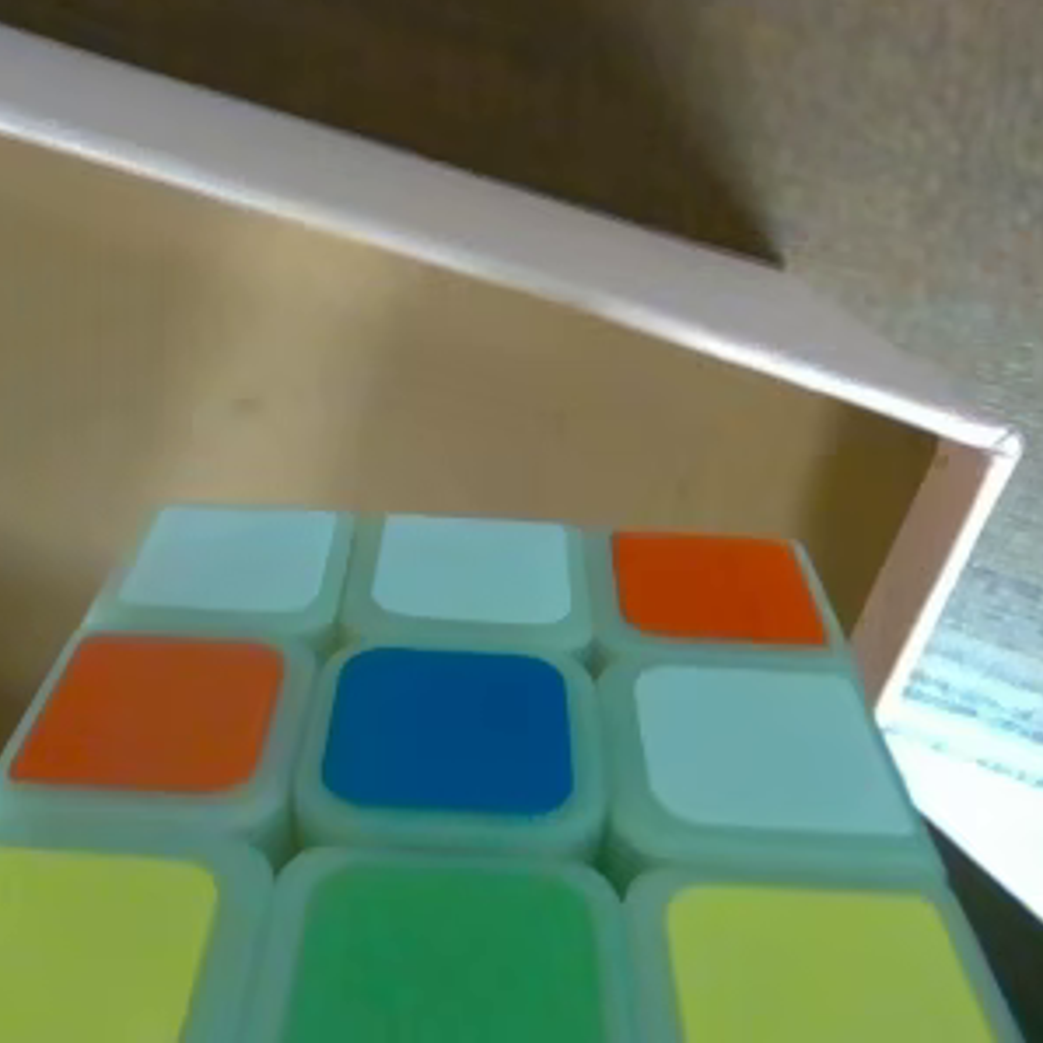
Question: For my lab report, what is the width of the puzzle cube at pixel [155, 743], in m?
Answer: Approximately 0.018 metres.

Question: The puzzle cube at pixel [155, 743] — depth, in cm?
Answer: The camera is 7.1 centimetres from the puzzle cube at pixel [155, 743].

